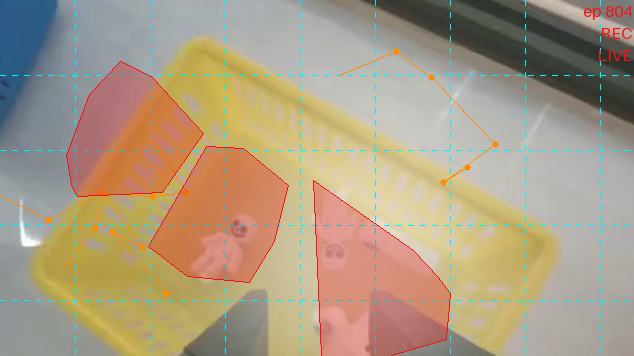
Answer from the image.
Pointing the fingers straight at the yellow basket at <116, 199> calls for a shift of 7.8 centimeters left and 0.5 centimeters up.
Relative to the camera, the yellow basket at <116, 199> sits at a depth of 18.7 centimeters.
